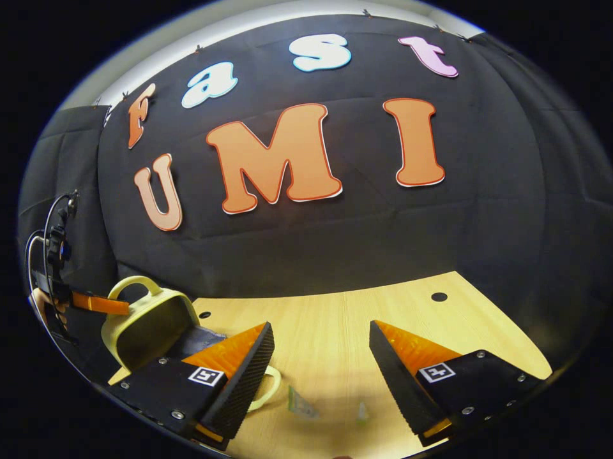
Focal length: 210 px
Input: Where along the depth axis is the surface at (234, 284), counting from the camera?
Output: 71.2 cm
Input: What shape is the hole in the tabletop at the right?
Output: Round
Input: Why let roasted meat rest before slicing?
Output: Resting helps the meat keep its juices when it is cut.
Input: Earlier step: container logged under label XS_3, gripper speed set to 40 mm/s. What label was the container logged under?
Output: XS_3
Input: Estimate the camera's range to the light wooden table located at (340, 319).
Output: 52.9 cm
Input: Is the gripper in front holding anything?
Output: No, its jaws are open with nothing between them.
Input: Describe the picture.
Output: A fisheye view shows an open two-fingered gripper over a light wooden table, with a yellowish-green container on the left and a black curtain behind bearing the letters "Fast UMI".
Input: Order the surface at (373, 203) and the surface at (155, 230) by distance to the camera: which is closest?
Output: the surface at (373, 203)
